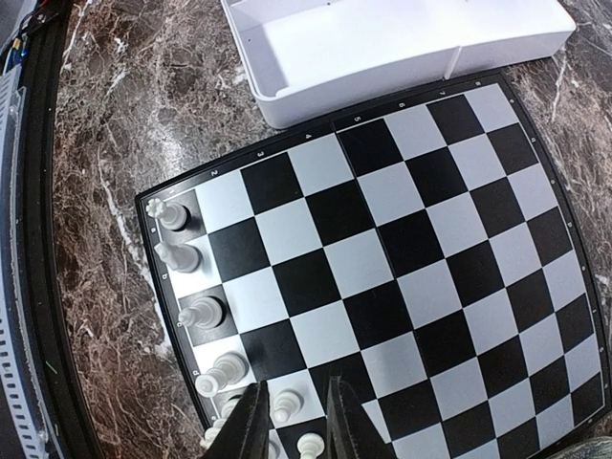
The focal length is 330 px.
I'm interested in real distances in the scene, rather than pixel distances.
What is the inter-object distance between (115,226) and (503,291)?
27.1 centimetres

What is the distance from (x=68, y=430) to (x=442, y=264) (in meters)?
0.325

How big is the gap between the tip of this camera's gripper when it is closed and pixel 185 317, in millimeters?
83

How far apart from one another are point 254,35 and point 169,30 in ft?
0.297

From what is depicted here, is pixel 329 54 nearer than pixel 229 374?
No

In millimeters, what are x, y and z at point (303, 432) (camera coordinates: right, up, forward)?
(4, -120, 170)

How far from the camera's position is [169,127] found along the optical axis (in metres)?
0.230

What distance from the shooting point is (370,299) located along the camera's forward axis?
0.584ft

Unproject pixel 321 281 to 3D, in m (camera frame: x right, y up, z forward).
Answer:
(0.014, -0.029, 0.183)

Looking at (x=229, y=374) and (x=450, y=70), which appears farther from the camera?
(x=450, y=70)

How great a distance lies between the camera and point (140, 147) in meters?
0.231

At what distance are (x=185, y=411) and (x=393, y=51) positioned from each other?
302 mm

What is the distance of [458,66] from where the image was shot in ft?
0.629

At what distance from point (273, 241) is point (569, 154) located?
0.237 metres

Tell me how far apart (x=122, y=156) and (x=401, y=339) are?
0.239m

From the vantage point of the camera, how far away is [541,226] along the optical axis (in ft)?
0.562

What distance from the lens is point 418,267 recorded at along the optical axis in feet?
0.584

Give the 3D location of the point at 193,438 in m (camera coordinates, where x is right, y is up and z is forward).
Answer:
(-0.073, -0.147, 0.192)

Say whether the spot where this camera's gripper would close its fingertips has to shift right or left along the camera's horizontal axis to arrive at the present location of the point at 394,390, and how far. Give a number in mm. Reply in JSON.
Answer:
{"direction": "right", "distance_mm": 56}

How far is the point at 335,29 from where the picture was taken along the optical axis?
22.4cm

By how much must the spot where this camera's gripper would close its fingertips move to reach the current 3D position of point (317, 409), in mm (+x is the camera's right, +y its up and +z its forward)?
(12, -52, 77)

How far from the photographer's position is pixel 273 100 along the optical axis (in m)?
0.180

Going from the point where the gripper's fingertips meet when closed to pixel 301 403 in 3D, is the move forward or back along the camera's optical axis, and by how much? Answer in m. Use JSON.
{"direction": "forward", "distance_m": 0.079}

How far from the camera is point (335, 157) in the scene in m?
0.194

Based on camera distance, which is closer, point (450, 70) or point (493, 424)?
point (493, 424)
